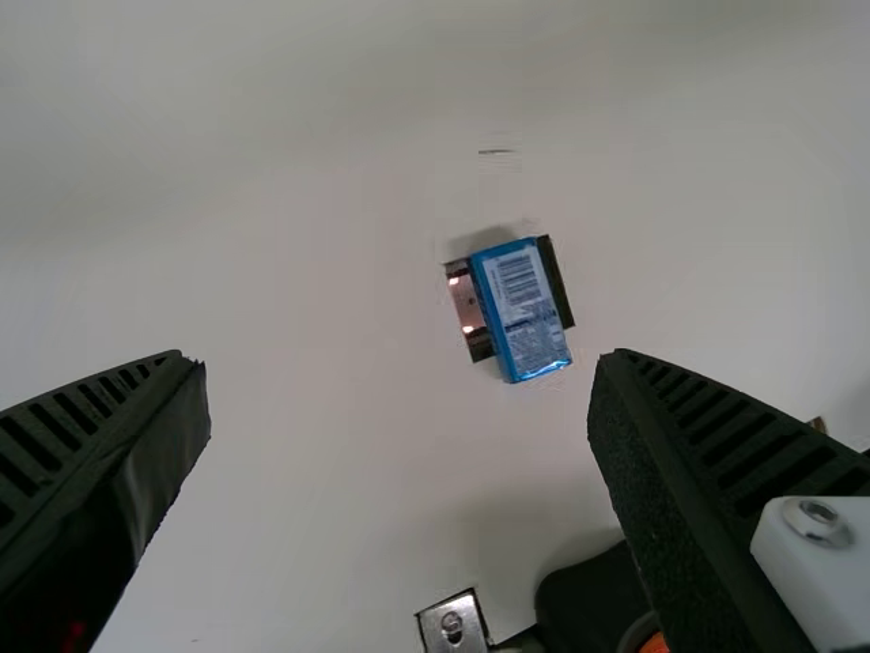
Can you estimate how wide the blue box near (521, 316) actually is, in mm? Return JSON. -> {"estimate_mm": 40}
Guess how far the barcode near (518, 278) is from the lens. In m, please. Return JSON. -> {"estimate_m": 0.301}
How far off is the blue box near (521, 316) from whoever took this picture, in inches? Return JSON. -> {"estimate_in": 11.8}
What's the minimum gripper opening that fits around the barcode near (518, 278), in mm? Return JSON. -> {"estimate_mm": 20}
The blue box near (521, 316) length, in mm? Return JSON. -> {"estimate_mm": 76}
